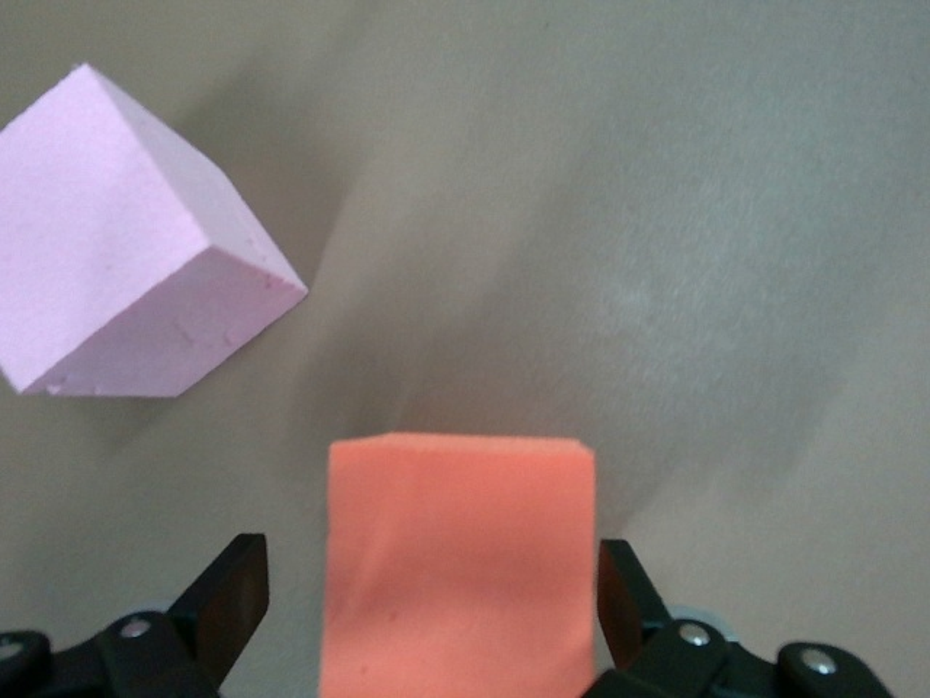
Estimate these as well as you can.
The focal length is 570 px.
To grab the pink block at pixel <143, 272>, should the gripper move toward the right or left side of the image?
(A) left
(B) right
(A) left
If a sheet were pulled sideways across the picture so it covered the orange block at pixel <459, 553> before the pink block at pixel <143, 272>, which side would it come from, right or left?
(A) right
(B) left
(A) right
